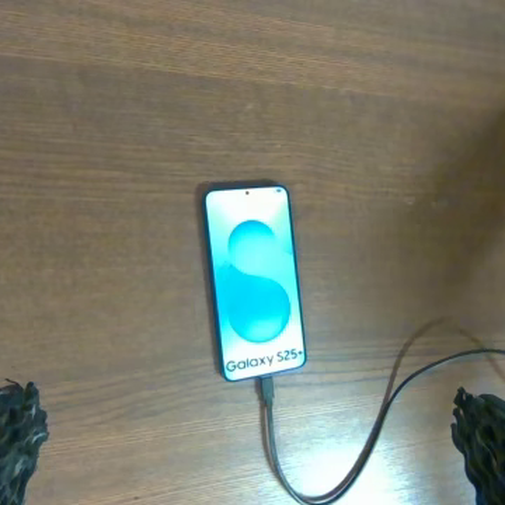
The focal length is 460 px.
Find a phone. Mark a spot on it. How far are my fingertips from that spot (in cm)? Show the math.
Where the fingertips would meet: at (254, 414), depth ≈ 9.5 cm
Phone: at (260, 330), depth ≈ 38.2 cm
Ahead = object depth − fingertip depth = 38.2 − 9.5 = 28.7 cm
Right of the fingertips ≈ 0.2 cm
Down from the fingertips ≈ 3.1 cm
Distance = √(ahead² + right² + down²) = √(28.7² + 0.2² + 3.1²) = 28.9 cm
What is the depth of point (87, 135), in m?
0.348
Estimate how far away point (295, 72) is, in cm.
41.3
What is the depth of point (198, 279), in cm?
37.4
